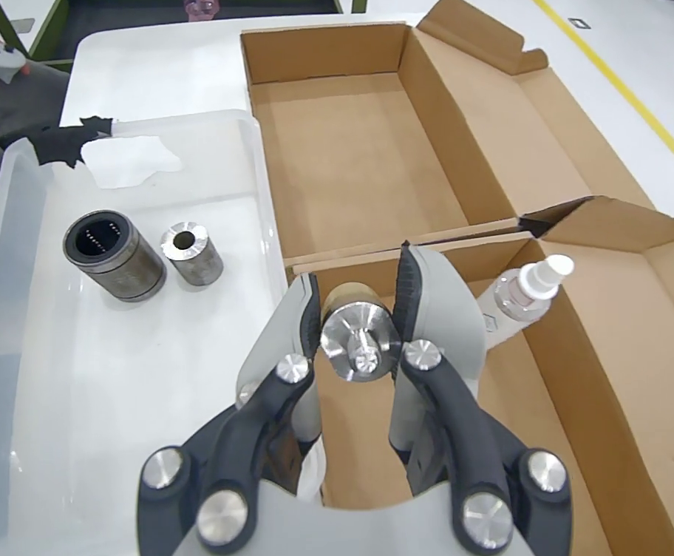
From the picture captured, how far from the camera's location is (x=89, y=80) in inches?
18.27

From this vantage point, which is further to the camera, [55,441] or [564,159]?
[564,159]

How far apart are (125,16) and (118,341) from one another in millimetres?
910

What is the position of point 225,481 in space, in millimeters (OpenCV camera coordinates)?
(-20, 37, 64)

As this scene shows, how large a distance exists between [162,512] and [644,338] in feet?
1.214

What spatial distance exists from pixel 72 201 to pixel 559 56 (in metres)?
2.200

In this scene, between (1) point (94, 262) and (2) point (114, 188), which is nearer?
(1) point (94, 262)

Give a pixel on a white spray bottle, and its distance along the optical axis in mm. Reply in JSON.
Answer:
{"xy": [527, 289], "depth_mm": 213}

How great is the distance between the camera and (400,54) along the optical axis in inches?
18.14

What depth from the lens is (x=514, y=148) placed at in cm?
36.8

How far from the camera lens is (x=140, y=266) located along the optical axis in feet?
0.986

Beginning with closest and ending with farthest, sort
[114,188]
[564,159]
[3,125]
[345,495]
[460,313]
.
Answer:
1. [460,313]
2. [345,495]
3. [114,188]
4. [564,159]
5. [3,125]

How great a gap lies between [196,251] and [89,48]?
16.74 inches

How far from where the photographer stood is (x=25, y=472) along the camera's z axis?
26.6cm

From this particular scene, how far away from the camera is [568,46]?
171.3 cm

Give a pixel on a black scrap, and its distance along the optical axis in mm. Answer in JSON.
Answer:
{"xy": [68, 141], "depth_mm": 293}

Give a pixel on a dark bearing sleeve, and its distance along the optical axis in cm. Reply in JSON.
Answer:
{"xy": [112, 254], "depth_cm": 27.3}

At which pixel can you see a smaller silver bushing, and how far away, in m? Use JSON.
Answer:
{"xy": [191, 254], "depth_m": 0.297}

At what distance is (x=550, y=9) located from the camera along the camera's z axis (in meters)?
1.900

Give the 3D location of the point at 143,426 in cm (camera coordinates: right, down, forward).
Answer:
(-15.3, 11.6, 28.5)

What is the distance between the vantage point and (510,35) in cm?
46.5
